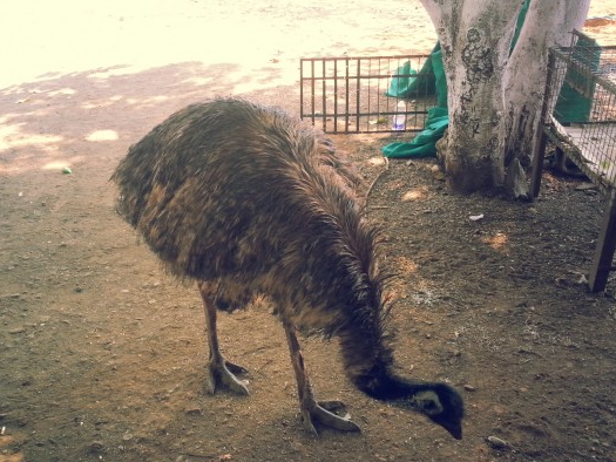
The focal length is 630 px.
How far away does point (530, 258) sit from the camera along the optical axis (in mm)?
4882

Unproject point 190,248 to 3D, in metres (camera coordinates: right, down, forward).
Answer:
(-0.61, 0.09, 3.22)

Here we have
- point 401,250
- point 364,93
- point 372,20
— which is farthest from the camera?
point 372,20

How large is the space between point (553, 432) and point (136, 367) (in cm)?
246

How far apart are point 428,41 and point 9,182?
7.56 meters

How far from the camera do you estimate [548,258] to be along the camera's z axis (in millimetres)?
4868

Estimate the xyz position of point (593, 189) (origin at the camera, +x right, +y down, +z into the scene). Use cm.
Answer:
(262, -39, 589)

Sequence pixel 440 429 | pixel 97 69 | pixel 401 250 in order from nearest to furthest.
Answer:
1. pixel 440 429
2. pixel 401 250
3. pixel 97 69

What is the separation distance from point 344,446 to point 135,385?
1332mm

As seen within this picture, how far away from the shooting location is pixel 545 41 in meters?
5.53

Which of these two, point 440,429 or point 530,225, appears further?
point 530,225

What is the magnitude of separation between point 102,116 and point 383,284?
621cm

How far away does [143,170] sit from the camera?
348 centimetres

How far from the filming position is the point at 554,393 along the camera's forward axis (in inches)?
146

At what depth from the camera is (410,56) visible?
6.89m

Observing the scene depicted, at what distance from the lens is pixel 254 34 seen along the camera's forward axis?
12.4 metres

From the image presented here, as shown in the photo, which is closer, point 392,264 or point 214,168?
point 214,168

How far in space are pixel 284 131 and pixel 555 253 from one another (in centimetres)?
268

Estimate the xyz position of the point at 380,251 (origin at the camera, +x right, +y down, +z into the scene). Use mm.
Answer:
(379, 107, 3303)

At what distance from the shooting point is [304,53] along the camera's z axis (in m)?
10.8

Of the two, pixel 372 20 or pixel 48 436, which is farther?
pixel 372 20

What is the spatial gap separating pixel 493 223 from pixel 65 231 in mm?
3736

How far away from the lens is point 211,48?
1147 cm
